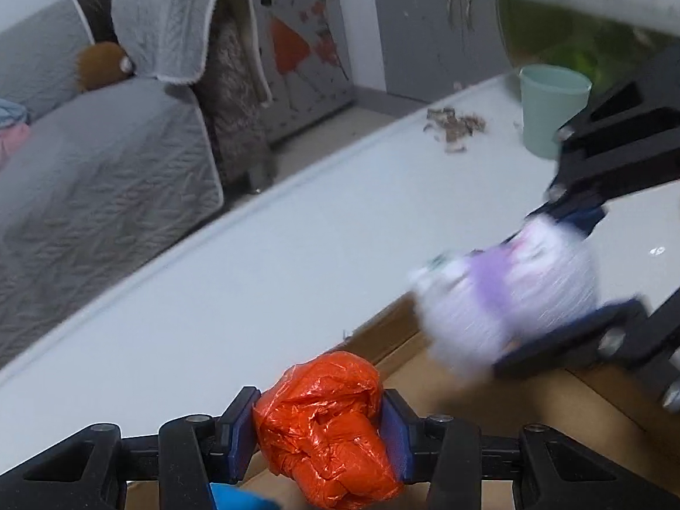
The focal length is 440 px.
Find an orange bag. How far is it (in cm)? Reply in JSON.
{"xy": [316, 420], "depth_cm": 13.2}
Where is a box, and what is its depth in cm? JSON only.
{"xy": [569, 405], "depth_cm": 21.6}
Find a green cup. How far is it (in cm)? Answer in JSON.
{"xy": [556, 93], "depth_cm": 33.6}
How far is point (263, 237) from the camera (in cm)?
36.6
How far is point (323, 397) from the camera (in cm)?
13.4
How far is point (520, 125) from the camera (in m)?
0.444
